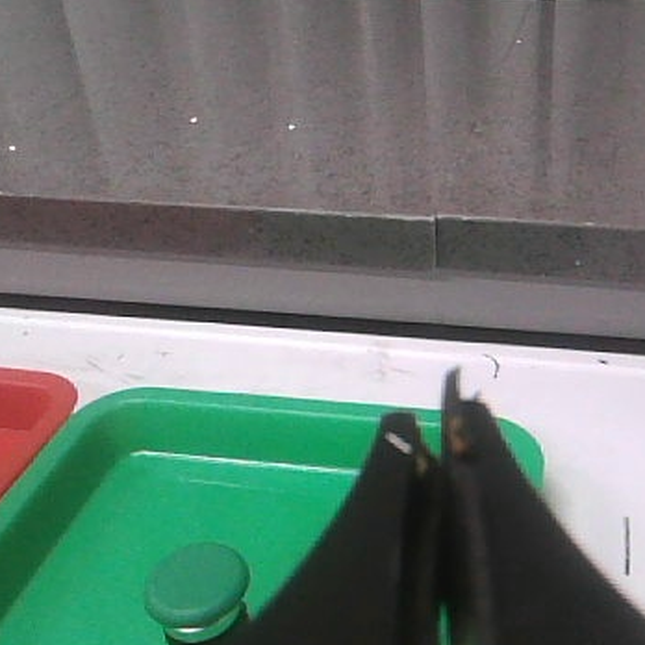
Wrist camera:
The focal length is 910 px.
Question: Quick one: is the green tray near <156, 471> closer to the lens than the green button, or farther?
Answer: Farther.

Question: Does the green button span more than 60 millimeters in width? Reply YES or NO.
Answer: NO.

Question: Which way, right or left, should the green button be shifted to be centred horizontally in the image?
Answer: Right.

